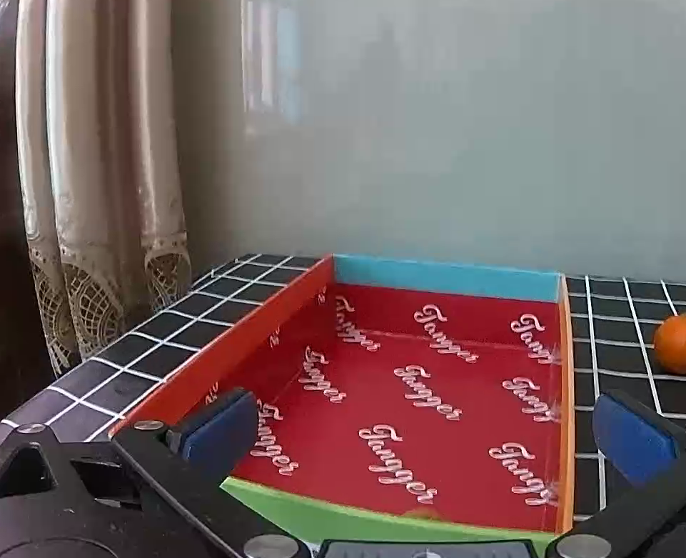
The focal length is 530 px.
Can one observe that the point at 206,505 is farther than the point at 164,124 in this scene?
No

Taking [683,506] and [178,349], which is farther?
[178,349]

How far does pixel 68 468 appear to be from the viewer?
0.079 metres

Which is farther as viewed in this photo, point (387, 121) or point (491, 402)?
point (387, 121)

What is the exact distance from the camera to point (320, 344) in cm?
37.8

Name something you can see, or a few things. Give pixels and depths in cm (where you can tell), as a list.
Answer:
- box [315,513]: 15.4 cm
- small brown fruit [418,514]

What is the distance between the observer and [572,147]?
496mm

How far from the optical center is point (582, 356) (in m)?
0.346

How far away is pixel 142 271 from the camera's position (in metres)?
0.638

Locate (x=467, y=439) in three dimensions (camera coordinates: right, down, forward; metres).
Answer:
(0.064, 0.085, 0.268)

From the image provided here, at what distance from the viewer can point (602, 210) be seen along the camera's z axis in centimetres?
50.3

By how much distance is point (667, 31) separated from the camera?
0.421 meters

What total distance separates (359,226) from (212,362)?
1.225 feet

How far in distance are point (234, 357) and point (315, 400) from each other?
0.062 meters

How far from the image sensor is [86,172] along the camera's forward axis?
0.551m

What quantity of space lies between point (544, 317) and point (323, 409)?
16.2 cm

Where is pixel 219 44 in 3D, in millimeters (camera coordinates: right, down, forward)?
(-161, -284, 604)
